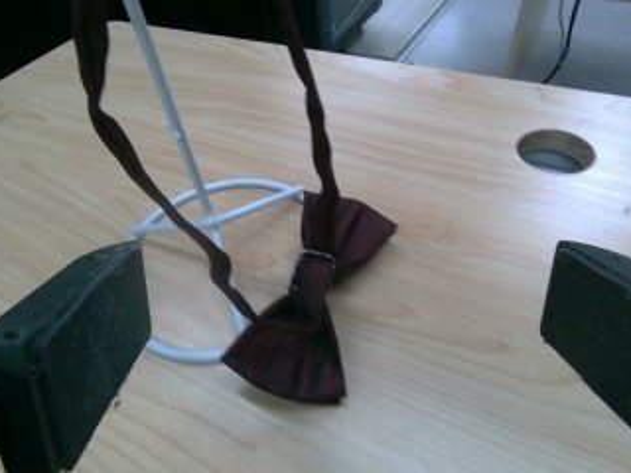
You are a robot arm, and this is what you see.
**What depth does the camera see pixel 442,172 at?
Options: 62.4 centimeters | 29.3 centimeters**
29.3 centimeters

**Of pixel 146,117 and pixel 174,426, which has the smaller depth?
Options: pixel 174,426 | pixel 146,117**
pixel 174,426

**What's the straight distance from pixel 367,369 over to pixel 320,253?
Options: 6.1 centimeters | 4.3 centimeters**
6.1 centimeters

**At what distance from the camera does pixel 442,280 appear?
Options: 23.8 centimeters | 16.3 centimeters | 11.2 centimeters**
23.8 centimeters

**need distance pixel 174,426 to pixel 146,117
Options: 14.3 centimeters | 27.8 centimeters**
27.8 centimeters

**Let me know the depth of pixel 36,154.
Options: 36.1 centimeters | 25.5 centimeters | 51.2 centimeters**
36.1 centimeters

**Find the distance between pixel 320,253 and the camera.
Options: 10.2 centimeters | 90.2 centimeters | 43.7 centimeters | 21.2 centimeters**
21.2 centimeters

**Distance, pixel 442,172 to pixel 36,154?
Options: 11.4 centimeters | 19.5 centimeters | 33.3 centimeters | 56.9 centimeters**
33.3 centimeters

